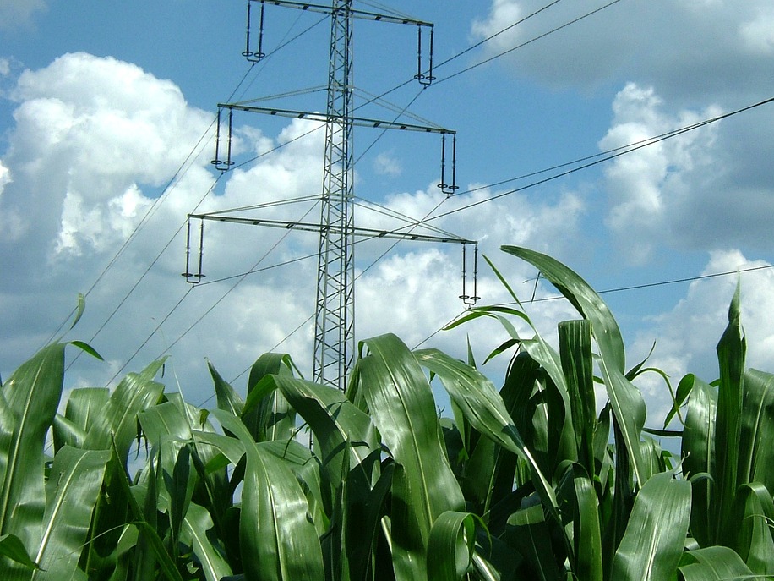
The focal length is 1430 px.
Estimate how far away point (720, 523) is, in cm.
268.8
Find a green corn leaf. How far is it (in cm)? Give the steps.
Position in the image: (727, 422)
Edges: (721, 541), (738, 283)
Size in the image = √((738 − 721)² + (541 − 283)²) = 259 px
True size ≈ 48.3 cm
Depth = focal length × true size / size in the image = 1430 × 48.3 / 259 = 266.7 cm
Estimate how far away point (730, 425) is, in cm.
266.4
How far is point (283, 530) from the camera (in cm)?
255.0
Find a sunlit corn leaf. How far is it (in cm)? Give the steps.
Position in the image: (606, 345)
Edges: (549, 257), (642, 479)
Size in the image = √((642 − 549)² + (479 − 257)²) = 241 px
True size ≈ 44.8 cm
Depth = focal length × true size / size in the image = 1430 × 44.8 / 241 = 265.8 cm
